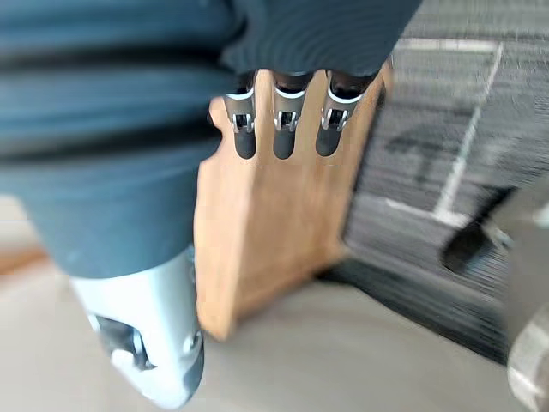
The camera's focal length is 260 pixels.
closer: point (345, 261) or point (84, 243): Point (84, 243).
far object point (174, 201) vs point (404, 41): Point (404, 41).
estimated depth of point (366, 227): 68.3 cm.
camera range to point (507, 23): 50.1 cm.
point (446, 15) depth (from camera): 54.9 cm.
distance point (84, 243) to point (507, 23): 78.9 cm.
